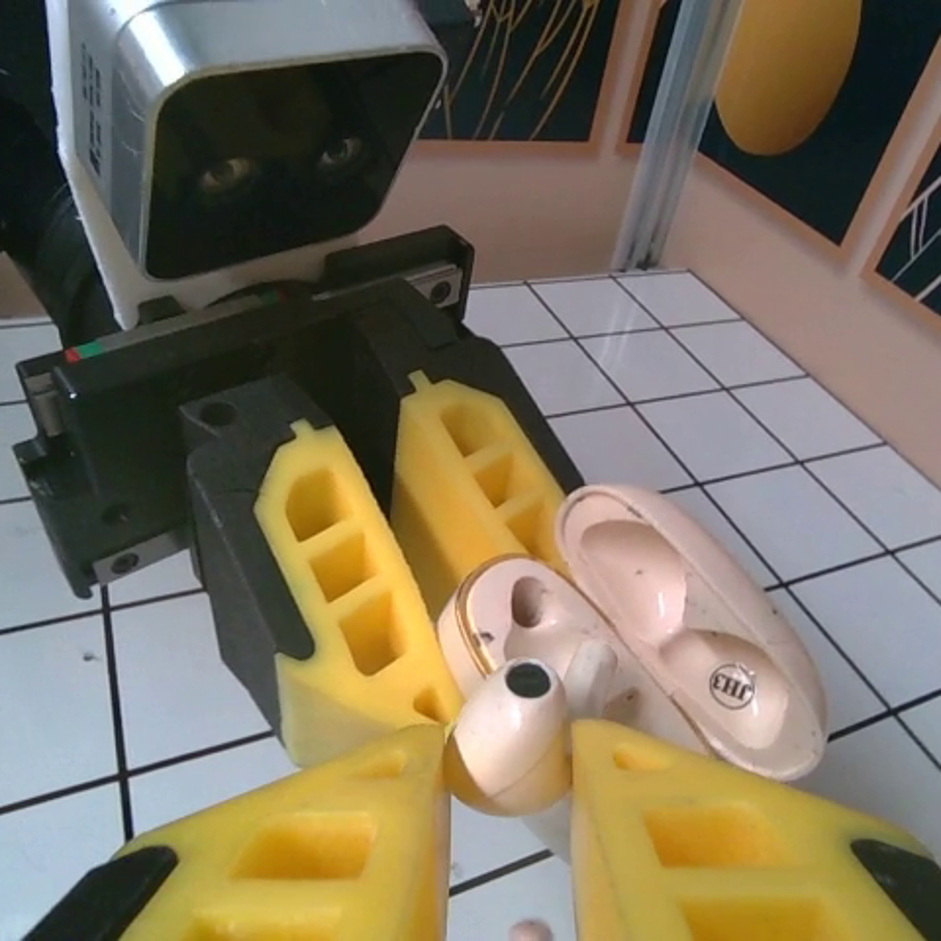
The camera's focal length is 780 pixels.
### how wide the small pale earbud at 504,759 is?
1.3 cm

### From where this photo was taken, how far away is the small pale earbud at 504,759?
8.4 cm

